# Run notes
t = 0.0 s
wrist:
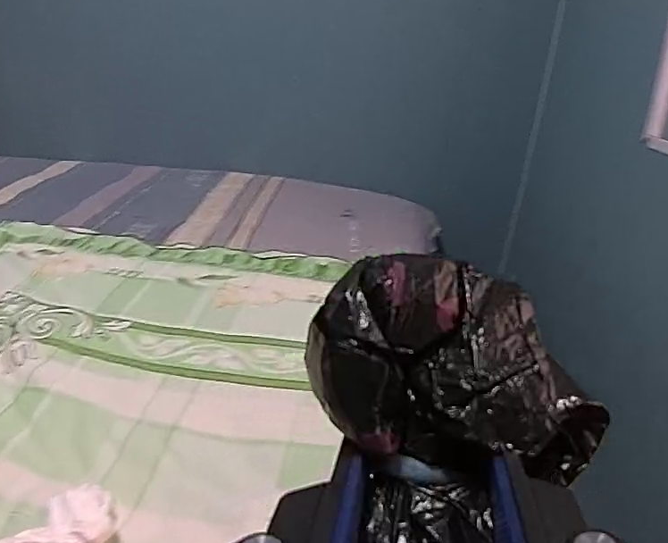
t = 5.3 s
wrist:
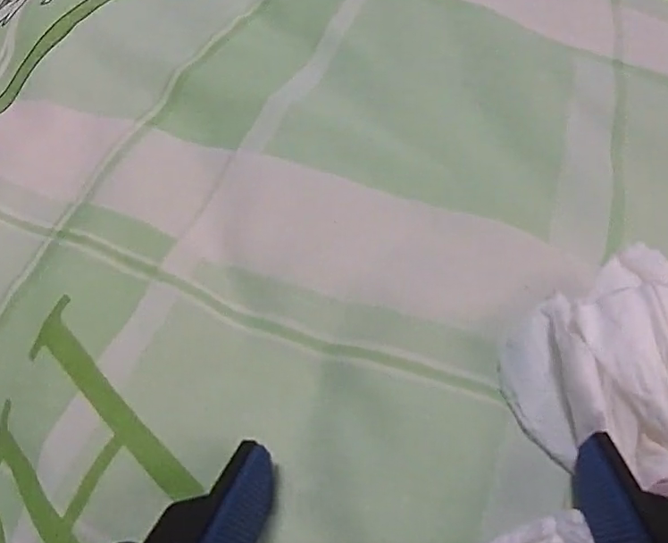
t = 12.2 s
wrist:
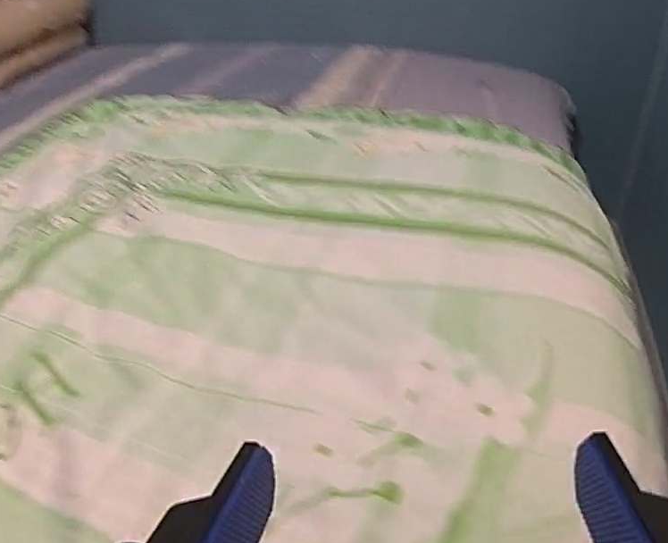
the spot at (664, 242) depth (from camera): 124 cm.
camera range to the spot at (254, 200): 67 cm.
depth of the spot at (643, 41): 142 cm.
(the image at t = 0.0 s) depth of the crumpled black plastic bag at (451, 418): 11 cm.
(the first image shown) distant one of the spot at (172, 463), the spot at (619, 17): The spot at (619, 17).
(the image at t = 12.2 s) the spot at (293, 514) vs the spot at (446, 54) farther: The spot at (446, 54).
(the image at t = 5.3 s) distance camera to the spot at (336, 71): 20 cm.
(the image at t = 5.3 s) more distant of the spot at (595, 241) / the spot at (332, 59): The spot at (332, 59).
